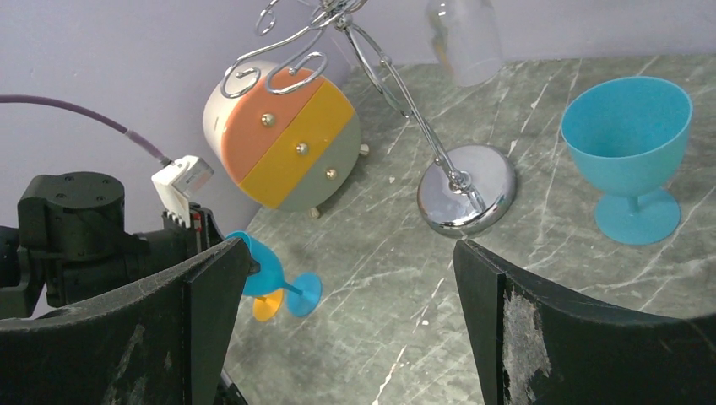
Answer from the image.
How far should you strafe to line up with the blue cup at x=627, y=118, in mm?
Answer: Right 237 mm
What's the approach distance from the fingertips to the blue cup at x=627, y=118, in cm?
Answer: 18.1 cm
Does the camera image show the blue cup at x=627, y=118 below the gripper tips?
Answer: No
